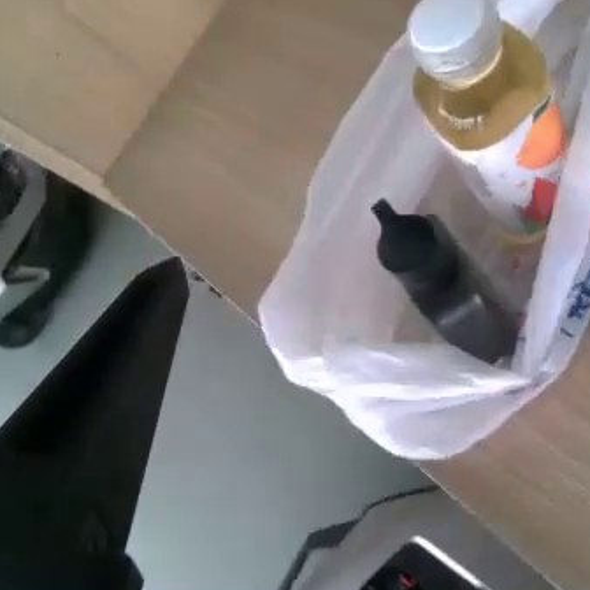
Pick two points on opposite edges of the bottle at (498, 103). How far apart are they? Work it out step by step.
Real span: about 6.1 cm
Edges: (441, 140), (548, 72)
Span in pixels = sqrt((548 - 441)^2 + (140 - 72)^2) = 127 px
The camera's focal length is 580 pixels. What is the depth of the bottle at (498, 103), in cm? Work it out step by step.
Depth = focal length * real span / span in pixels = 580 * 6.1 / 127 = 27.9 cm
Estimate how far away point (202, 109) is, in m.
0.587
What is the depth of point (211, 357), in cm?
143.4
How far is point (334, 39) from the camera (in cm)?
52.8
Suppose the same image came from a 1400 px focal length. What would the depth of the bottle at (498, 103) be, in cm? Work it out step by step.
Depth = focal length * real span / span in pixels = 1400 * 6.1 / 127 = 67.2 cm
